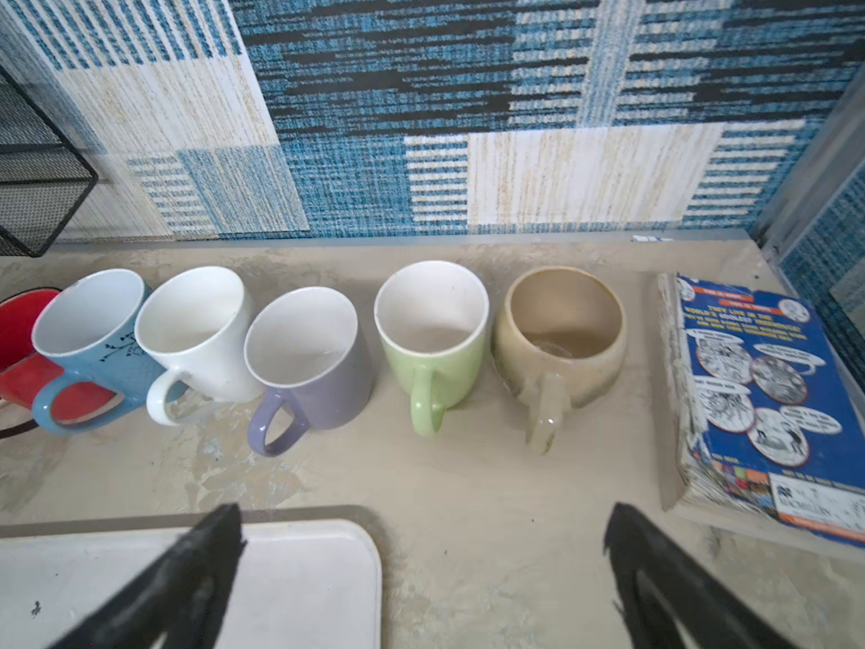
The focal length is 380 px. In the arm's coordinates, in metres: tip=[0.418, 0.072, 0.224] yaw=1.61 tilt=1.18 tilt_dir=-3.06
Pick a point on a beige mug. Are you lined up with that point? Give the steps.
Beige mug: at (562, 327)
Where the gripper would land if lowered straight down: (452, 616)
Gap right in the picture ≈ 0.112 m
Gap up in the picture ≈ 0.195 m
Picture right, in the arm's axes = (cos(yaw), sin(yaw)) = (cos(1.61), sin(1.61)) = (-0.039, 0.999)
Picture up, in the arm's axes = (-sin(yaw), cos(yaw)) = (-0.999, -0.039)
Move = gap right * picture right + gap up * picture up = 0.112 * (-0.039, 0.999) + 0.195 * (-0.999, -0.039) = (-0.199, 0.104) m
Target = tip + move = (0.418, 0.072) + (-0.199, 0.104) = (0.219, 0.176) m
Length of the move = sqrt((-0.199)^2 + 0.104^2) = 0.225 m
Lined up (within 0.02 m)? 0.225 >= 0.02, so no
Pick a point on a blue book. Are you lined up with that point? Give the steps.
Blue book: at (768, 404)
Where the gripper would land if lowered straight down: (452, 616)
Gap right in the picture ≈ 0.244 m
Gap up in the picture ≈ 0.113 m
Picture right, in the arm's axes = (cos(yaw), sin(yaw)) = (cos(1.61), sin(1.61)) = (-0.039, 0.999)
Picture up, in the arm's axes = (-sin(yaw), cos(yaw)) = (-0.999, -0.039)
Move = gap right * picture right + gap up * picture up = 0.244 * (-0.039, 0.999) + 0.113 * (-0.999, -0.039) = (-0.122, 0.239) m
Target = tip + move = (0.418, 0.072) + (-0.122, 0.239) = (0.296, 0.311) m
Length of the move = sqrt((-0.122)^2 + 0.239^2) = 0.268 m
Lined up (within 0.02 m)? 0.268 >= 0.02, so no
